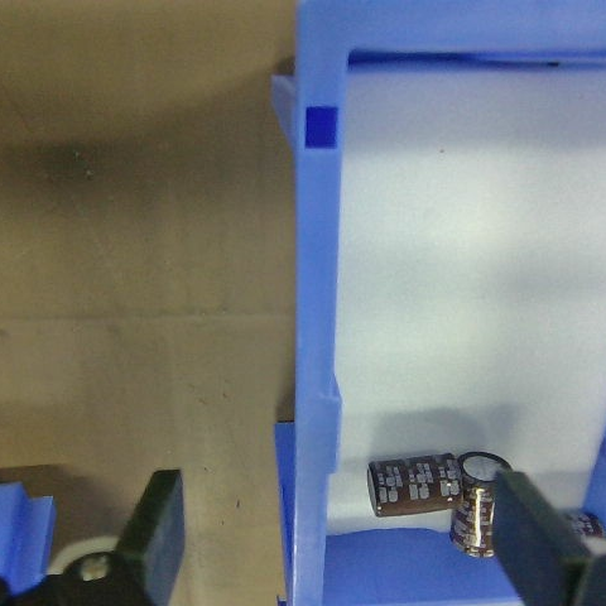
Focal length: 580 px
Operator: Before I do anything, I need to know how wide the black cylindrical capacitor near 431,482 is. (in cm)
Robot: 3.0cm.
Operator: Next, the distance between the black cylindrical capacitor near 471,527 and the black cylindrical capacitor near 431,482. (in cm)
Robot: 3.8cm.
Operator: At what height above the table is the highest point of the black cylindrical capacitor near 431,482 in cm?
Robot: 2.6cm.
